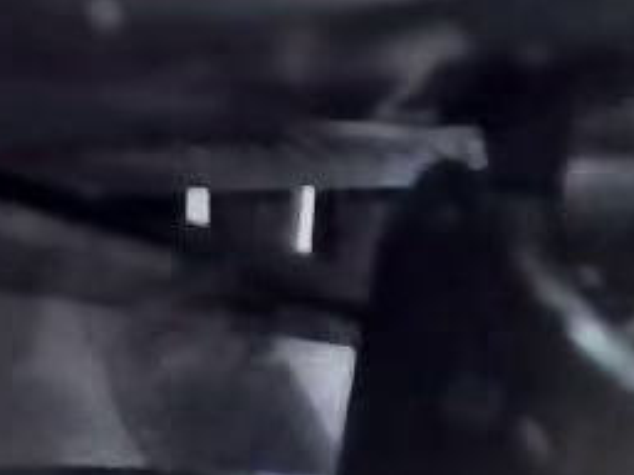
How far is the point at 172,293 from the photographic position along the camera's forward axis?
0.317 ft

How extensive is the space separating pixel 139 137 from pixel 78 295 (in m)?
0.03

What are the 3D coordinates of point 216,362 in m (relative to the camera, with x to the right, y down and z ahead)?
(-0.014, 0.017, 0.102)

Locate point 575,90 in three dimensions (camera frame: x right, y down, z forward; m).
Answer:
(0.019, -0.011, 0.063)

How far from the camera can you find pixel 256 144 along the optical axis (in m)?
0.07

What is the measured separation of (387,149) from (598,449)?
33 millimetres

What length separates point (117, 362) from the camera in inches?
3.81

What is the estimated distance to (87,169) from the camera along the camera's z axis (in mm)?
74

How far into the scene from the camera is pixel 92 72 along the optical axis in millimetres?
56

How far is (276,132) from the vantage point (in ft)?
0.22

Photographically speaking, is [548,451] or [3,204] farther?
[3,204]

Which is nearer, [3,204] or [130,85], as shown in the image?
[130,85]

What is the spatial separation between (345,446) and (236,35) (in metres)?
0.05

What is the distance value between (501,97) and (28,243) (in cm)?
5.5

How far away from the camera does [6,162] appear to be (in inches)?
2.79

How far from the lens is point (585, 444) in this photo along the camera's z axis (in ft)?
0.19

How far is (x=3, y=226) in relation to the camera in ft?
0.27

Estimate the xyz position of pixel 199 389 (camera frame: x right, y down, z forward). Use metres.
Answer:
(-0.016, 0.021, 0.101)

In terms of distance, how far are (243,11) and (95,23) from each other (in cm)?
1.0

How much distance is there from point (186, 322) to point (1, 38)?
0.05 metres
